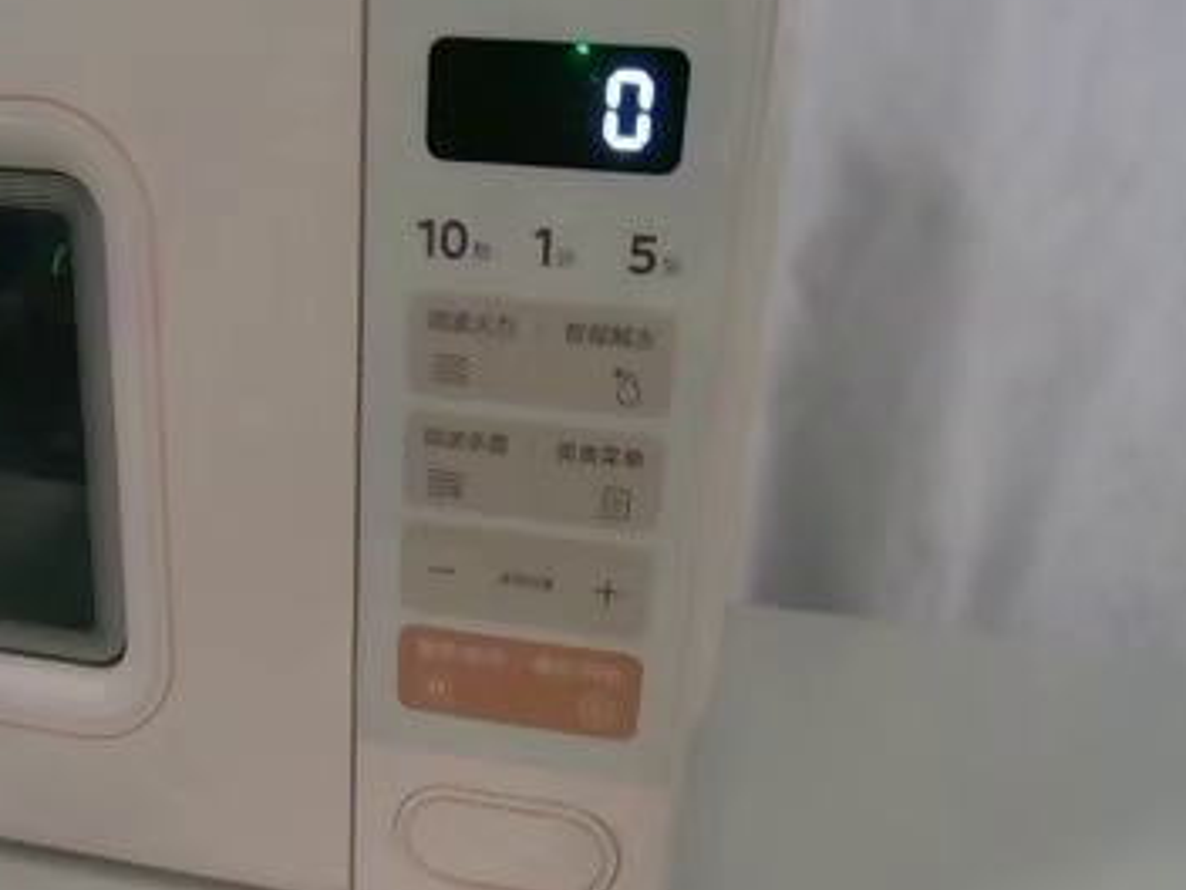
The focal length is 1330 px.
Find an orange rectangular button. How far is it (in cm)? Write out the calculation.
Pixel: (459, 675)
Edges: (400, 666), (637, 699)
Size in pixels = √((637 − 400)² + (699 − 666)²) = 239 px
True size ≈ 5.7 cm
Distance = focal length × true size / size in pixels = 1330 × 5.7 / 239 = 31.7 cm
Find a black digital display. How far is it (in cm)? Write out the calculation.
Pixel: (584, 106)
Edges: (431, 96), (686, 112)
Size in pixels = √((686 − 431)² + (112 − 96)²) = 256 px
True size ≈ 5.1 cm
Distance = focal length × true size / size in pixels = 1330 × 5.1 / 256 = 26.5 cm
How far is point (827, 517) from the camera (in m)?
0.646
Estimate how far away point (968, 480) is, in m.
0.625
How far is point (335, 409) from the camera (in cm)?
30.1
